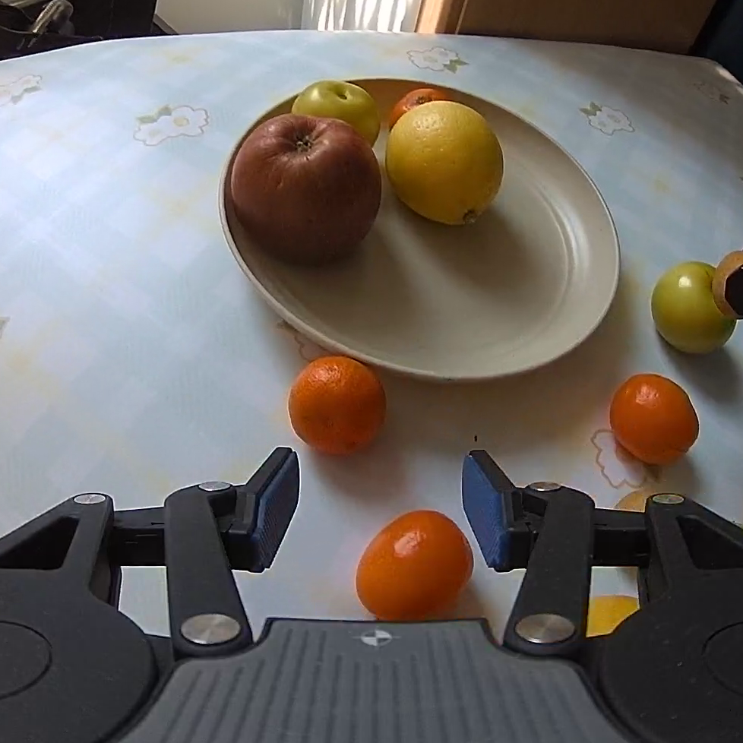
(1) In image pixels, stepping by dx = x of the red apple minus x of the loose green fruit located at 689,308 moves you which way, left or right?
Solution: left
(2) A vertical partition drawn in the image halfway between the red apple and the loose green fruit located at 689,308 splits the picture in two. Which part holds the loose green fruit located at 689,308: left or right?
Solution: right
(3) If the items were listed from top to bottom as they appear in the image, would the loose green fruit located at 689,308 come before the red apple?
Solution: no
